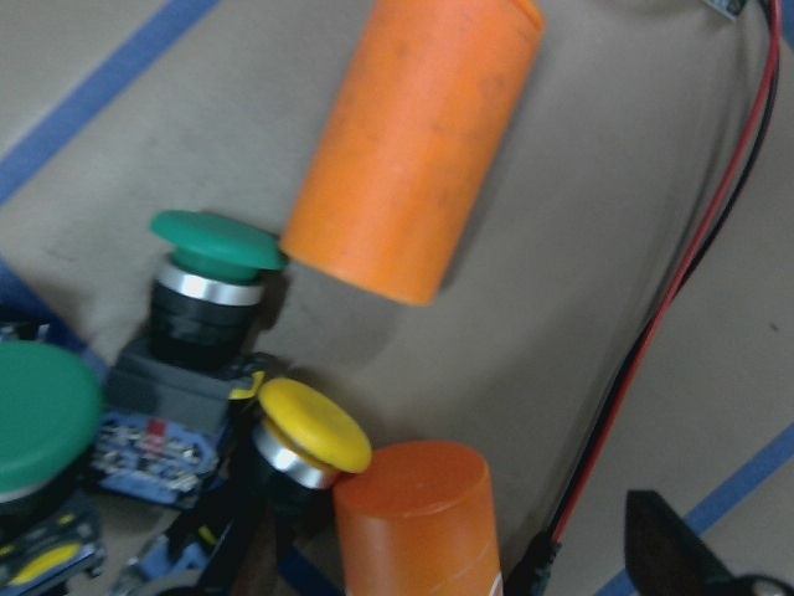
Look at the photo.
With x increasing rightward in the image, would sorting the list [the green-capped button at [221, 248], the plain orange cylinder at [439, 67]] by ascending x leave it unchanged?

yes

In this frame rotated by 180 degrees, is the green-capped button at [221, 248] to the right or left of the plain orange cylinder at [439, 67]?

right

